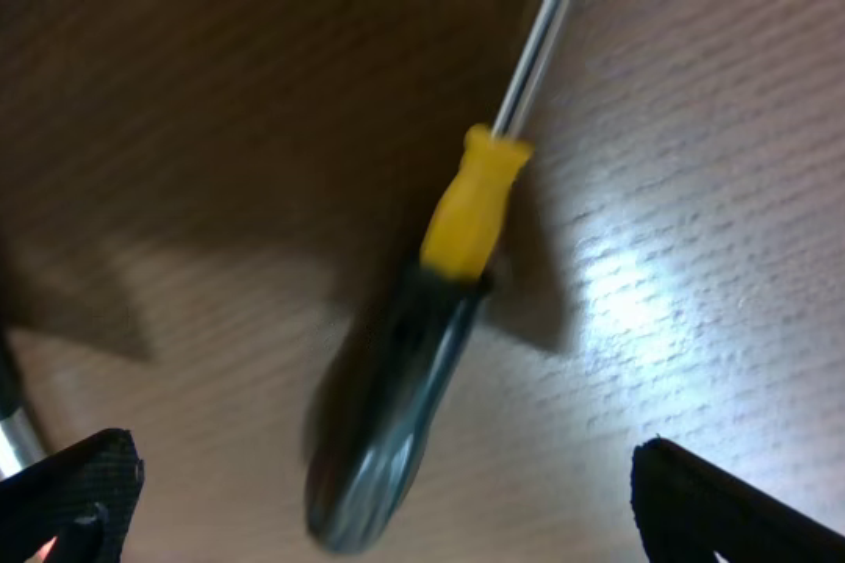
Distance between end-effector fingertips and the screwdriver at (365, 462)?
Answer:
0.3 inches
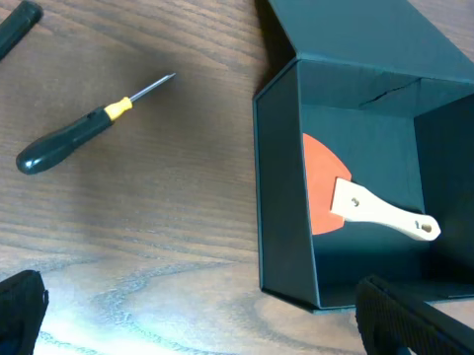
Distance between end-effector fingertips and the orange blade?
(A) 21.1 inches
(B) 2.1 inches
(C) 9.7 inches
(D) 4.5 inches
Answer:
C
